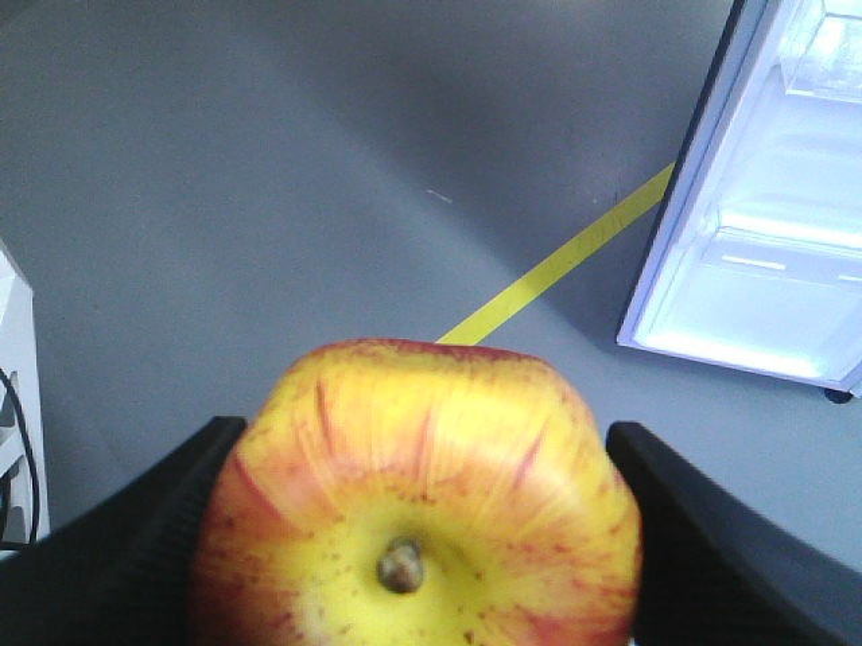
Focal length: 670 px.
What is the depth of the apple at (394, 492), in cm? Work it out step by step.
Physical size ≈ 6.1 cm
Edges: (212, 492), (631, 492)
Size in the image = 631 - 212 = 419 px
Depth = focal length * physical size / size in the image = 670 * 6.1 / 419 = 9.8 cm
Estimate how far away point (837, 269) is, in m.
0.828
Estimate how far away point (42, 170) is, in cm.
159.3
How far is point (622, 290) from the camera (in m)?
1.305
